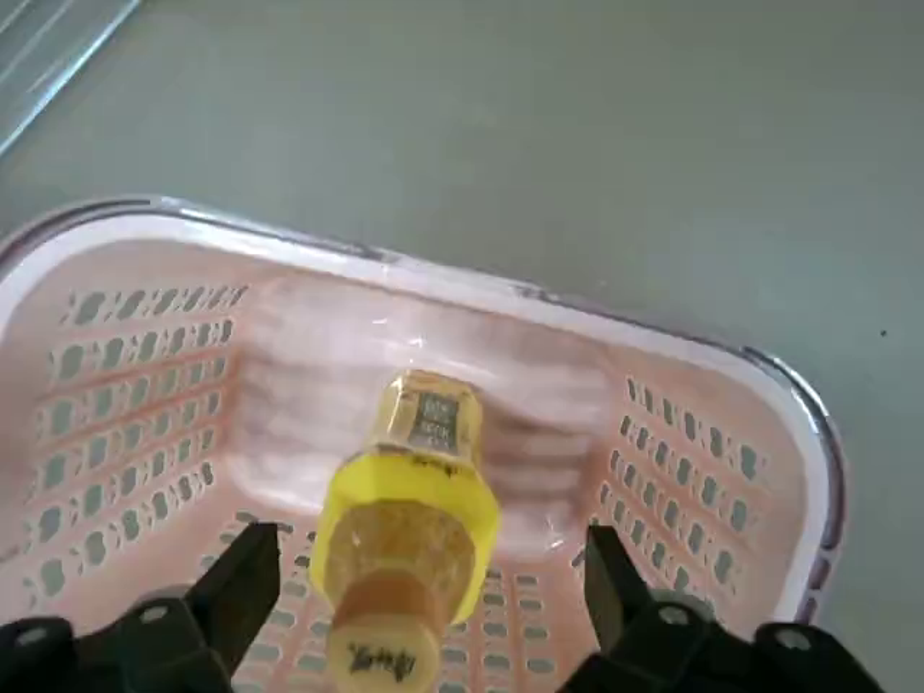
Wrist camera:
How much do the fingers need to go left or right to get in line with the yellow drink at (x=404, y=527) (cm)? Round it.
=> Best guess: 1 cm to the left.
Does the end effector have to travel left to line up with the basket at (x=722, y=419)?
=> No.
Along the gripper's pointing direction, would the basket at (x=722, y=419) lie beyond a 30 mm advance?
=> Yes.
